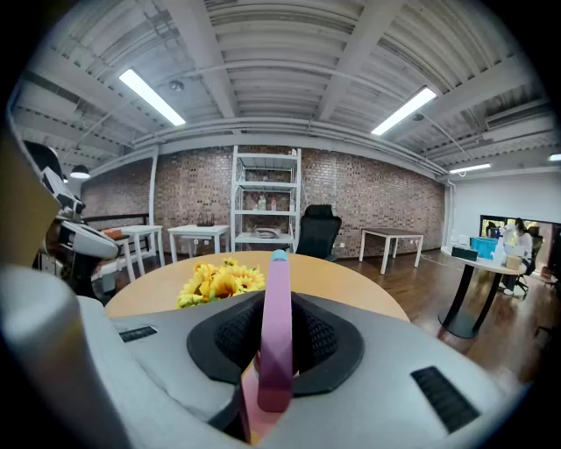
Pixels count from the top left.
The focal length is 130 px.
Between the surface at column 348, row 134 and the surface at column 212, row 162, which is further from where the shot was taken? surface at column 212, row 162
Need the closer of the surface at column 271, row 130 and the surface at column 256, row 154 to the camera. surface at column 256, row 154
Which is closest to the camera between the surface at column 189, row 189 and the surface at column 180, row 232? surface at column 180, row 232
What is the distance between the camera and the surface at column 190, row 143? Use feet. 8.0
